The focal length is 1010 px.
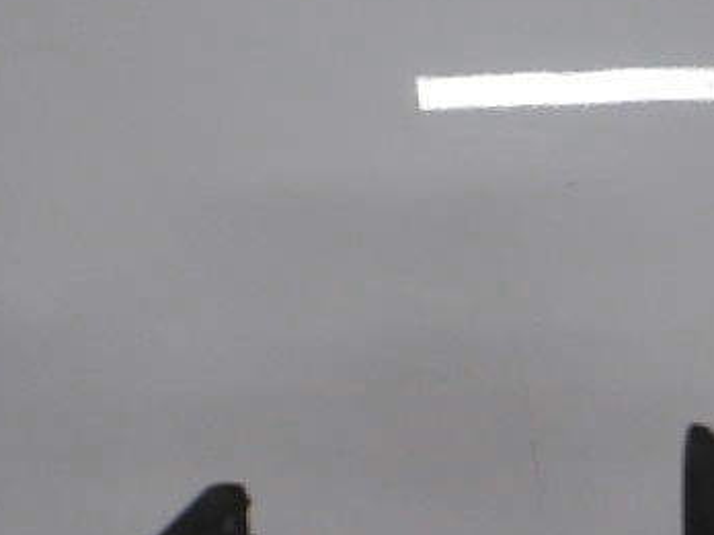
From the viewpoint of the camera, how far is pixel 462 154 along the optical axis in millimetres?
336

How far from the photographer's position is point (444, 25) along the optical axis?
0.333 meters

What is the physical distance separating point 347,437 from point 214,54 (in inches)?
5.44

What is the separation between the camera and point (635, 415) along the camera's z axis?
1.108 ft

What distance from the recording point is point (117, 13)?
350mm

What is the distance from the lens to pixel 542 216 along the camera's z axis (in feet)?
1.098

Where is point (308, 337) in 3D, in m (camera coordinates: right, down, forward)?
(-0.016, 0.024, 0.352)

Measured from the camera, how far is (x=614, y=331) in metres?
0.336

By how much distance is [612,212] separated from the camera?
0.331 meters

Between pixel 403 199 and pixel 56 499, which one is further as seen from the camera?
pixel 56 499

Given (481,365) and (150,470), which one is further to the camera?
(150,470)

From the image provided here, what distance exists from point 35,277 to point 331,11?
14.1cm

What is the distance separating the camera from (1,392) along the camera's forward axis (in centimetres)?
38.3

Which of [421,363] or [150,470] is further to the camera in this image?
[150,470]

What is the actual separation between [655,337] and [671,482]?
0.168 ft

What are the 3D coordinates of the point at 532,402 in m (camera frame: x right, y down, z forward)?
(0.060, 0.047, 0.342)

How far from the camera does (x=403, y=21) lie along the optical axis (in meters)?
0.335

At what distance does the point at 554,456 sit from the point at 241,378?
0.113 meters

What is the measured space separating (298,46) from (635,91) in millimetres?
113

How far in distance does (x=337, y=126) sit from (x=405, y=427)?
0.106 metres

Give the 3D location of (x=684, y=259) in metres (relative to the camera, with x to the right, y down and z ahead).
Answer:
(0.109, -0.003, 0.330)
